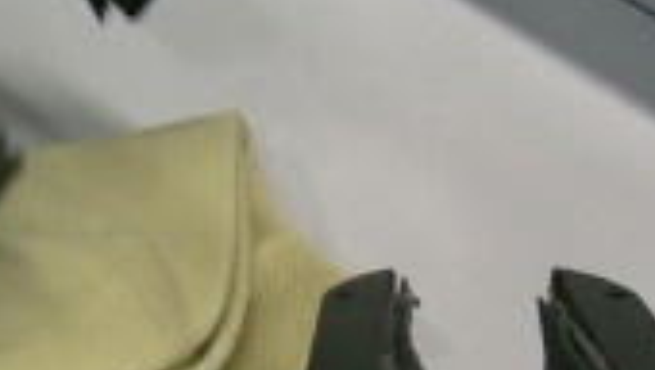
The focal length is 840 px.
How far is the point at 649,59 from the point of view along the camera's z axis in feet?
0.656

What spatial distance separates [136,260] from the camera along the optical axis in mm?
138

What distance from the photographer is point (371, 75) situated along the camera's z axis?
0.206 meters

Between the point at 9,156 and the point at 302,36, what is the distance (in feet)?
0.352

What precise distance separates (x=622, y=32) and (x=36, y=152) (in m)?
0.138

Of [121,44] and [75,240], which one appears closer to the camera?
[75,240]

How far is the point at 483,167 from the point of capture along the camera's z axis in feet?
0.600

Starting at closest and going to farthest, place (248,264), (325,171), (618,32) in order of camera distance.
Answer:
(248,264), (325,171), (618,32)

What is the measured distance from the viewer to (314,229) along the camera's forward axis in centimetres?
17.6

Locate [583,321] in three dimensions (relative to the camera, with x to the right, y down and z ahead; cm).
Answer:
(2.7, 1.4, 8.5)

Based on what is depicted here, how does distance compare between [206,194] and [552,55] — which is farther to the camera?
[552,55]

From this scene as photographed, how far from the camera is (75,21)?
0.230 metres

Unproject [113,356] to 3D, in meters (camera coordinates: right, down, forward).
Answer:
(-0.032, 0.026, 0.127)

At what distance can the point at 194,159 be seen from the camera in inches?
6.67

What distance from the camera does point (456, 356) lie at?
0.153 metres

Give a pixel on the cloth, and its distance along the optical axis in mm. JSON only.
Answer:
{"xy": [32, 352], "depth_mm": 129}

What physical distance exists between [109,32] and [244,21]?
3.4 cm

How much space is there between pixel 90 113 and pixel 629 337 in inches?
6.10
